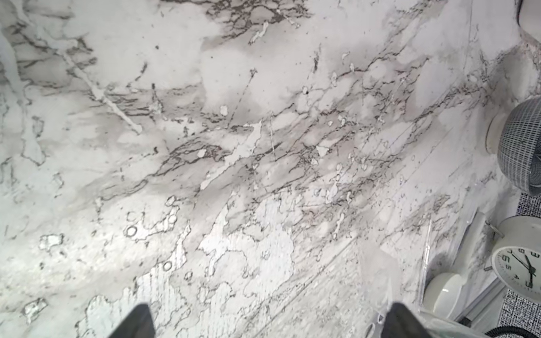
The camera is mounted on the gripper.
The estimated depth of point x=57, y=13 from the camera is 12.5 cm.
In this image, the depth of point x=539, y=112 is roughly 38.1 cm.
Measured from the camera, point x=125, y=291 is 18.3 cm away.
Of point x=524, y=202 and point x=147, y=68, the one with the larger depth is point x=524, y=202.
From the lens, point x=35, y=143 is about 13.6 cm away.
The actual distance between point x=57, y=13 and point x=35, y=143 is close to 4.7 cm.
